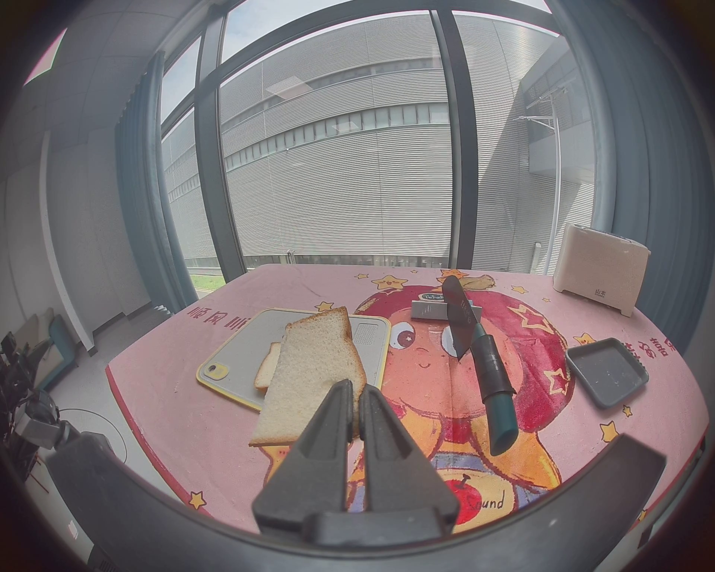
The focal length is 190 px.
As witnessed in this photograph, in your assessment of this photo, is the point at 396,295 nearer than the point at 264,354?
No

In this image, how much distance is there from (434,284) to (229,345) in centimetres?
42.8

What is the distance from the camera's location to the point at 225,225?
45.80 inches

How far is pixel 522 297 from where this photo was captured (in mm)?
339

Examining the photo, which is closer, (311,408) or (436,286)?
(311,408)

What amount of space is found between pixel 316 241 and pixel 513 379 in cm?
109.4

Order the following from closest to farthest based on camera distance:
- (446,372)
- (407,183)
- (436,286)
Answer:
(446,372), (436,286), (407,183)

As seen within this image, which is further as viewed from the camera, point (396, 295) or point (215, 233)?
point (215, 233)

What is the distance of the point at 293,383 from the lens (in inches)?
3.61

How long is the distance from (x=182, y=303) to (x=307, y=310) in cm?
188.7

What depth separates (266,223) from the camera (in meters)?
1.157

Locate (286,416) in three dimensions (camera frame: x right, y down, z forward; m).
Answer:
(-0.033, 0.061, 0.077)

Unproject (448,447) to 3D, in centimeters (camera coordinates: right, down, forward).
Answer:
(8.2, 14.5, 13.5)

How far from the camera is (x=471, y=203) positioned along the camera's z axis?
24.69 inches

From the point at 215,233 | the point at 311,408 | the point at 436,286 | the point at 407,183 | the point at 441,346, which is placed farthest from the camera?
the point at 215,233

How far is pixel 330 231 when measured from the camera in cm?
105.7

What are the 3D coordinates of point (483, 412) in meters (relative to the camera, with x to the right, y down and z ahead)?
(0.130, 0.130, 0.158)

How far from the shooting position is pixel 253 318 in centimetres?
34.4

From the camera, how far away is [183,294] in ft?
4.616

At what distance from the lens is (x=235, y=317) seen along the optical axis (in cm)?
35.9

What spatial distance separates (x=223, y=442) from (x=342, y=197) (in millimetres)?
1017

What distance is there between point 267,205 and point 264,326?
41.31 inches

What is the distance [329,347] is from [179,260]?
198.7 centimetres
